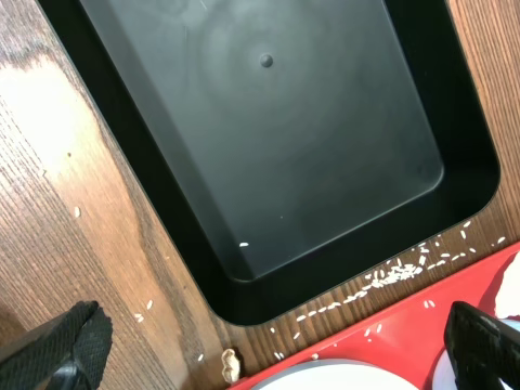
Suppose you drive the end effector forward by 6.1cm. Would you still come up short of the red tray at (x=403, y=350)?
Yes.
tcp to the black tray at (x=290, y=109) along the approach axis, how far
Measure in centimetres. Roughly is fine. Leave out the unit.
15
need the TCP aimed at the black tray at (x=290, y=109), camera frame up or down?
up
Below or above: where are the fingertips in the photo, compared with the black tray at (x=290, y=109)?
Below.
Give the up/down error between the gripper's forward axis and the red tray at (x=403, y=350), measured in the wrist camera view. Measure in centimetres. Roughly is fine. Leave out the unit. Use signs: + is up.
-15
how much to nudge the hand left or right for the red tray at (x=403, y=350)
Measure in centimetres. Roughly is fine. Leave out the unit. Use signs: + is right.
9
